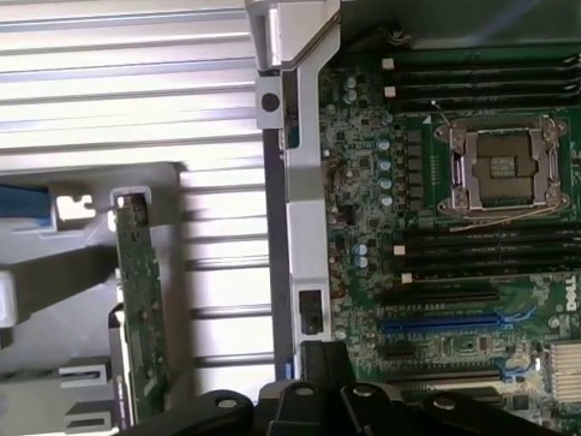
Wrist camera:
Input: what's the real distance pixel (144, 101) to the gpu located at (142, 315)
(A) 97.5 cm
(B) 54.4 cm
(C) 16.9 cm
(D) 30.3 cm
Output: C
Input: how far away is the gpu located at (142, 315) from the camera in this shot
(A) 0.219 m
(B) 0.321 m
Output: B
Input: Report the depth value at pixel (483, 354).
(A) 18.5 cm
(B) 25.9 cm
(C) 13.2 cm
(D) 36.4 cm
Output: D
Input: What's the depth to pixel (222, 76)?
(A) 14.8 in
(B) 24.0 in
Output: A
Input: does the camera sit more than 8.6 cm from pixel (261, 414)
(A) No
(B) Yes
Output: B
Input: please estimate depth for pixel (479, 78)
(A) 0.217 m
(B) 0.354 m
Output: B
